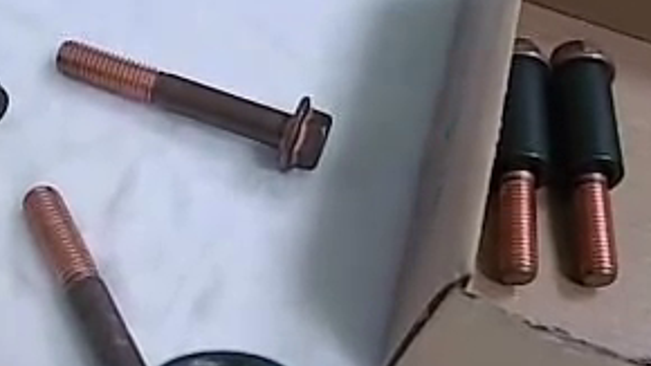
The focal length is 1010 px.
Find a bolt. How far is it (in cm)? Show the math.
Location: (295, 131)
Edge pixels: (74, 80), (327, 141)
Span in the image = √((327 - 74)² + (141 - 80)²) = 260 px
Real span ≈ 7.0 cm
Distance = focal length · real span / span in the image = 1010 · 7.0 / 260 = 27.2 cm
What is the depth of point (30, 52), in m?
0.275
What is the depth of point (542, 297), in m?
0.264
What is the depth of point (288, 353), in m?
0.242
